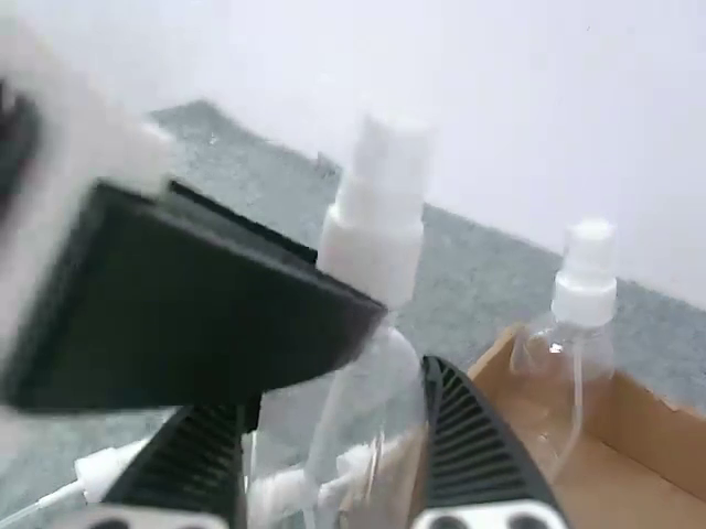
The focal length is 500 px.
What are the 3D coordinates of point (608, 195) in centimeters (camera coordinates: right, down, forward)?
(24.4, -6.9, 49.5)

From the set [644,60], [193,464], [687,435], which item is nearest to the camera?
[193,464]

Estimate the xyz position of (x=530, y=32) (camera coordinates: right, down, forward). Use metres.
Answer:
(0.158, -0.219, 0.470)

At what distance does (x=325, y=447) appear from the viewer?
0.119m

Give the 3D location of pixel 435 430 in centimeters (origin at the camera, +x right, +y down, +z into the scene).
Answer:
(1.5, 3.3, 10.1)

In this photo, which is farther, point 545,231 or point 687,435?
point 545,231

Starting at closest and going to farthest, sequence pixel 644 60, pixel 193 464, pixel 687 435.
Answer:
1. pixel 193 464
2. pixel 687 435
3. pixel 644 60

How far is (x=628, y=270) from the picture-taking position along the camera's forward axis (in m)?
0.517

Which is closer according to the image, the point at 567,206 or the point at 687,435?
the point at 687,435

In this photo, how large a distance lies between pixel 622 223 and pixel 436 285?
0.199 m

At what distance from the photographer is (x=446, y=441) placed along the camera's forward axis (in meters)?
0.097

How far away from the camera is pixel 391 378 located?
0.117m

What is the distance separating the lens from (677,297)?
496 millimetres

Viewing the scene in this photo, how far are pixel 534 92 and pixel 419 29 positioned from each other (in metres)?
0.144

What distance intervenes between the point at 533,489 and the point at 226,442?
5.5 centimetres

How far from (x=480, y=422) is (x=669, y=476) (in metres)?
0.297

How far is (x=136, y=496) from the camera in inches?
3.05

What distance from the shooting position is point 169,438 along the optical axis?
91mm

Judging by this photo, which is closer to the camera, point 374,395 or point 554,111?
point 374,395

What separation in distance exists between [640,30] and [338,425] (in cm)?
44.8

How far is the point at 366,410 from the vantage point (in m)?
0.118

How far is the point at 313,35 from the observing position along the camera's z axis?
626 mm

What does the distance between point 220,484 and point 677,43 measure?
47.7cm
